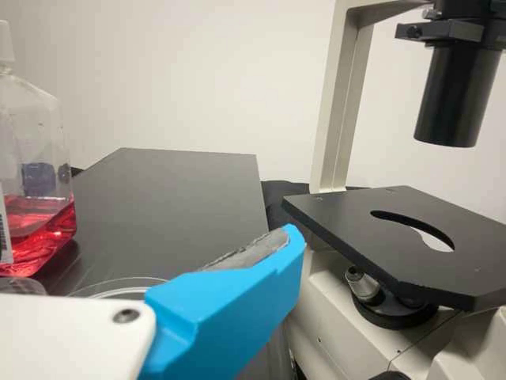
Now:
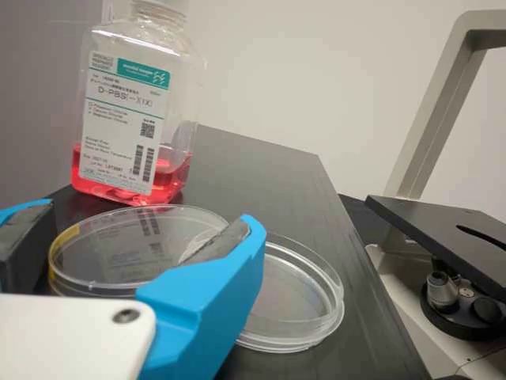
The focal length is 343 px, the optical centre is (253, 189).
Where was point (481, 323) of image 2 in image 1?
[407, 309]
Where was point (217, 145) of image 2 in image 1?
[138, 169]
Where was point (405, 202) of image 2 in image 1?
[325, 196]
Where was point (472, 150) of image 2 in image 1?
[413, 116]
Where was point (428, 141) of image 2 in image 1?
[337, 128]
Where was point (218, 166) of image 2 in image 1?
[131, 196]
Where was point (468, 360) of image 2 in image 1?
[398, 352]
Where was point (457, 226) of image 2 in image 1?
[371, 213]
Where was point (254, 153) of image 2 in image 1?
[180, 169]
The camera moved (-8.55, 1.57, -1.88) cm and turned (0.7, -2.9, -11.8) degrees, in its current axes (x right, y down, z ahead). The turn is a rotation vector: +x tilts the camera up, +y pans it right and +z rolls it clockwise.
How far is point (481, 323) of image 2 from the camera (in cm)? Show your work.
Same point in image 1: (407, 309)
Lens distortion: small
Without the rotation = (407, 309) rotated by (-0.7, 2.9, 11.8) degrees = (400, 348)
Disparity in x = 400 − 481 = -81 px
Pixels from centre = 400 − 253 = 147 px
Depth = (focal length × move right − pixels from centre × move ahead) ÷ disparity = (343 × (-8.55) − 147 × (-1.88)) ÷ (-81) = (-2932.65 − (-276.36)) ÷ (-81) = -2656.29 ÷ (-81) = 32.8 cm
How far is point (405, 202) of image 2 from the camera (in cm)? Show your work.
Same point in image 1: (325, 196)
Lens distortion: small
Without the rotation = (325, 196) rotated by (-0.7, 2.9, 11.8) degrees = (340, 217)
Disparity in x = 340 − 405 = -65 px
Pixels from centre = 340 − 253 = 87 px
Depth = (focal length × move right − pixels from centre × move ahead) ÷ disparity = (343 × (-8.55) − 87 × (-1.88)) ÷ (-65) = (-2932.65 − (-163.56)) ÷ (-65) = -2769.09 ÷ (-65) = 42.6 cm
